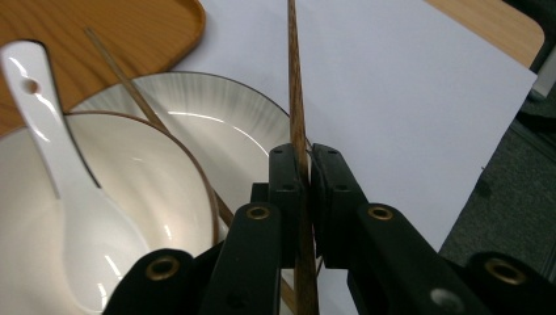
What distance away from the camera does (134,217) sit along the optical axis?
163 mm

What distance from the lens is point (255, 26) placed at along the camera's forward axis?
0.807 feet

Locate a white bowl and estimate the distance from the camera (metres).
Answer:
[144, 190], 0.165 metres

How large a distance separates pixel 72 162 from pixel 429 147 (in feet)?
0.764

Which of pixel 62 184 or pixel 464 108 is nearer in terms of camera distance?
pixel 62 184

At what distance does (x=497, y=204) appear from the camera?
0.874 metres

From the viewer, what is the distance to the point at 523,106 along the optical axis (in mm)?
1007

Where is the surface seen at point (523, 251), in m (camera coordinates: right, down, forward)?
(0.726, 0.278, 0.835)

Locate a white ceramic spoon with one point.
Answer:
(58,171)

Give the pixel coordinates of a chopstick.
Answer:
(293,79)

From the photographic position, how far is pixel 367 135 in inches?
8.71

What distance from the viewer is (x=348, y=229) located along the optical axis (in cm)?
7.8

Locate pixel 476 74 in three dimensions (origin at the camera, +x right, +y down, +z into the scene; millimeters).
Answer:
(179, -74, 254)

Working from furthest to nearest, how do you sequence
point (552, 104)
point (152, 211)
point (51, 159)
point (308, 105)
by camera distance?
1. point (552, 104)
2. point (308, 105)
3. point (152, 211)
4. point (51, 159)

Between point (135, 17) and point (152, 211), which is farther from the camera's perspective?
point (135, 17)

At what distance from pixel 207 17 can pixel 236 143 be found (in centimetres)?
12.5

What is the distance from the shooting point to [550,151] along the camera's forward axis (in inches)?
37.59

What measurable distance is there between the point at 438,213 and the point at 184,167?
18.1cm

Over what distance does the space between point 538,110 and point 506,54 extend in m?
1.021

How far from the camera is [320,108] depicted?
8.85 inches
